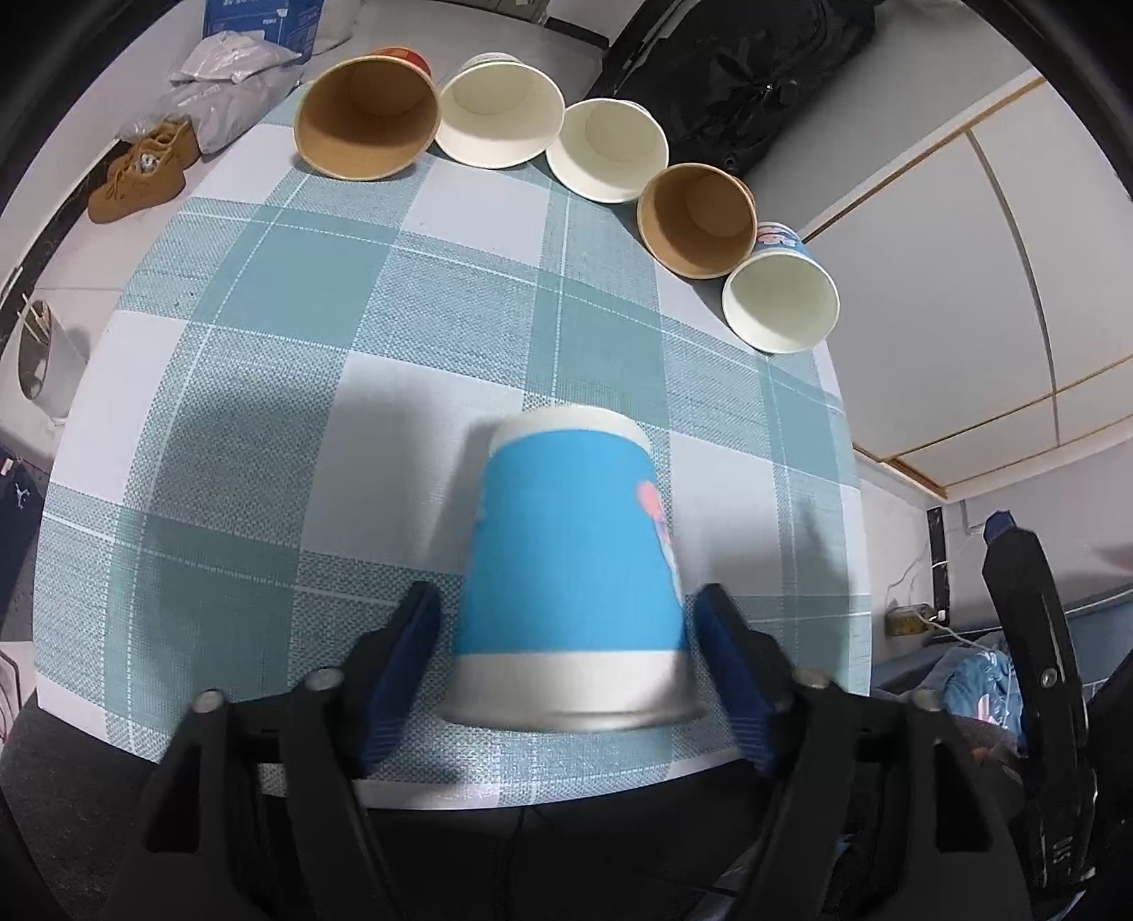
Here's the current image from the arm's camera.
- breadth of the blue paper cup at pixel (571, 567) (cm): 5.6
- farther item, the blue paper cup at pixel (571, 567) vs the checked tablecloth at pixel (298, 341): checked tablecloth
